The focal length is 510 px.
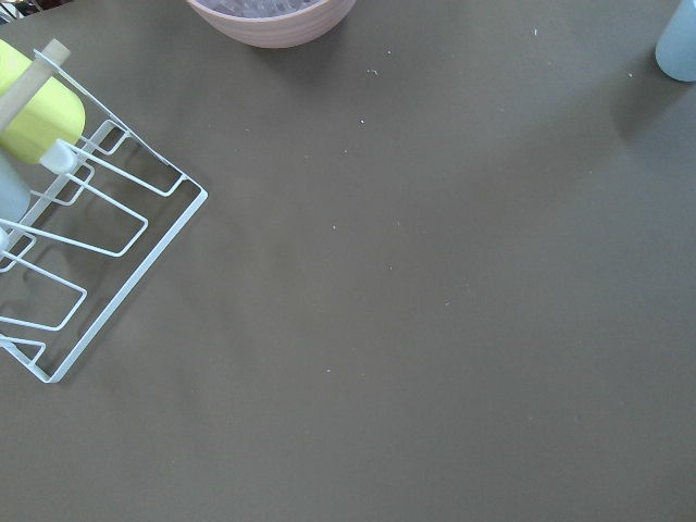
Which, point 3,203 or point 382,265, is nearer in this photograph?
point 3,203

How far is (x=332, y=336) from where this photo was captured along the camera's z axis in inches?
17.92

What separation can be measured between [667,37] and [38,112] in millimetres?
525

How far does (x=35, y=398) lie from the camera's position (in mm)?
464

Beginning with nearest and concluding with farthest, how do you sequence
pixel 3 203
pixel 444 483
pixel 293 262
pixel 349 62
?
pixel 3 203
pixel 444 483
pixel 293 262
pixel 349 62

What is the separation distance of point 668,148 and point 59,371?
0.600 metres

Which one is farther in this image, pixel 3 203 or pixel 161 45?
pixel 161 45

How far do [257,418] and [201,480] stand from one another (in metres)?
0.070

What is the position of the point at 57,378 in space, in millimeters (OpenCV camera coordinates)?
(-268, 106, 465)

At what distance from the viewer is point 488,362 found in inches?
17.31

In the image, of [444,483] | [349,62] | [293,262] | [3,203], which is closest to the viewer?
[3,203]

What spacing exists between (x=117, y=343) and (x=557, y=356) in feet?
1.297

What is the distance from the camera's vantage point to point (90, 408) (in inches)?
18.04

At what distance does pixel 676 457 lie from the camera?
1.353 ft

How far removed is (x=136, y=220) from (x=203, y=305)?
111mm

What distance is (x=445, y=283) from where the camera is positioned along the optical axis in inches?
18.01

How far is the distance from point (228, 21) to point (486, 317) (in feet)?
1.114

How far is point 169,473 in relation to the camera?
44.1 cm

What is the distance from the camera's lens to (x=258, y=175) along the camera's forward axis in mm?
494

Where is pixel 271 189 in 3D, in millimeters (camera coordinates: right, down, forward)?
(-75, -72, 490)

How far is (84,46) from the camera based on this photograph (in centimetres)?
54.2

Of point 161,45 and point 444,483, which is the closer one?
point 444,483

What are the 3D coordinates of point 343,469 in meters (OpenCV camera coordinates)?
(-0.005, 0.175, 0.431)
